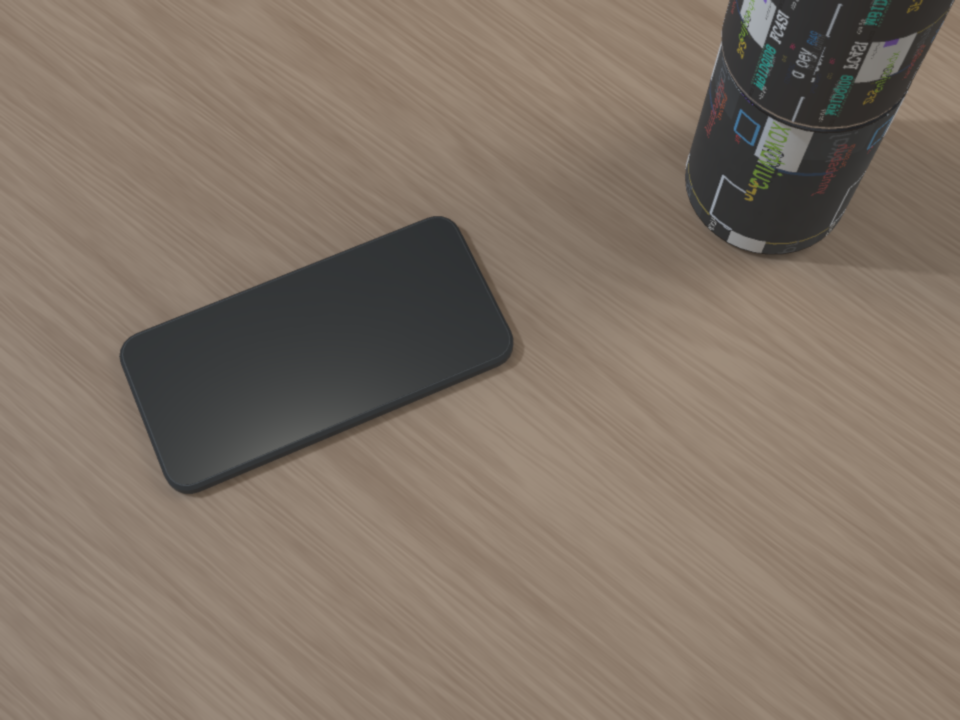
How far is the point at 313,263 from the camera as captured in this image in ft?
1.980

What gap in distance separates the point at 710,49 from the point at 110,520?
0.350 metres

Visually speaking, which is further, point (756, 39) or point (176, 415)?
point (176, 415)

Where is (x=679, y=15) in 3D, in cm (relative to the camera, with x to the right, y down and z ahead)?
(9.6, -16.6, 66.4)

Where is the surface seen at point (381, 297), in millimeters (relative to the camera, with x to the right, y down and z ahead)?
(-43, -27, 596)

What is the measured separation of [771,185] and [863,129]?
49mm

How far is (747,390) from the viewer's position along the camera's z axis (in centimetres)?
59.0

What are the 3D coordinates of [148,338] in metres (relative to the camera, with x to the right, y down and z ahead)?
(-0.141, -0.009, 0.588)

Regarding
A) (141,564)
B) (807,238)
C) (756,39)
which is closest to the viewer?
(756,39)

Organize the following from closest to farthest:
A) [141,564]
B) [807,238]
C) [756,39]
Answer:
1. [756,39]
2. [141,564]
3. [807,238]

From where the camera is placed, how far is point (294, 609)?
0.553 metres

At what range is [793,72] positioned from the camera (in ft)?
1.584

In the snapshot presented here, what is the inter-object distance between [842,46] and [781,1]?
26 millimetres

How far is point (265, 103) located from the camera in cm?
64.3

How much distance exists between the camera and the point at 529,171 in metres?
0.630

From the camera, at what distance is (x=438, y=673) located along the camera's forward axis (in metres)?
0.544

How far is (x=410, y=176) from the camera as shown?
0.629 metres

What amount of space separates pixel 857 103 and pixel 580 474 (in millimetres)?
187

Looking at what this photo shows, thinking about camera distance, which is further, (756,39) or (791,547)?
(791,547)

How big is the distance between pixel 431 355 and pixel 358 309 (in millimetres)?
38

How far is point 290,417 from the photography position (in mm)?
575

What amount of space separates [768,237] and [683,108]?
0.086 m
